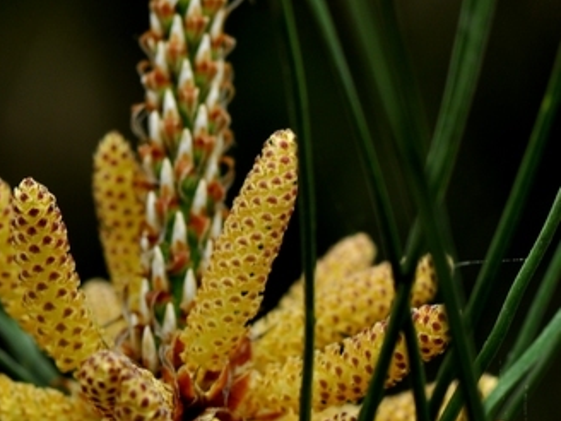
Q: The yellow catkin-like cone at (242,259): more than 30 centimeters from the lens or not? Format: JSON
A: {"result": false}
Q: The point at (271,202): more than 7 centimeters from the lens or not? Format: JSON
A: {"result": true}
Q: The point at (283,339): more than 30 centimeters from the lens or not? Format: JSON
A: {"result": false}
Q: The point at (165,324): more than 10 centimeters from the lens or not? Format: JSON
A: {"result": true}
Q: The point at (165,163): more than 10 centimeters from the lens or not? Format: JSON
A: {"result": true}
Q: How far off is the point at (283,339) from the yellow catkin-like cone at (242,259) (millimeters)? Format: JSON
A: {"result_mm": 16}
